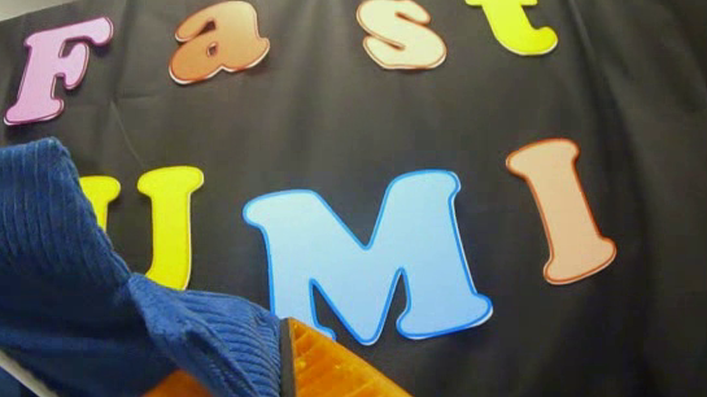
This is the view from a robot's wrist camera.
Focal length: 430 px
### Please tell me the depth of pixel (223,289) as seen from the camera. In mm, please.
615mm

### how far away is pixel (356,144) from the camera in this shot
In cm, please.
71.1cm

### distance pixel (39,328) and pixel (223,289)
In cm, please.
52.6cm

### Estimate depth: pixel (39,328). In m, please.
0.108m

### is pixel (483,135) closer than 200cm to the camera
yes

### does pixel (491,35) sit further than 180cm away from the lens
no

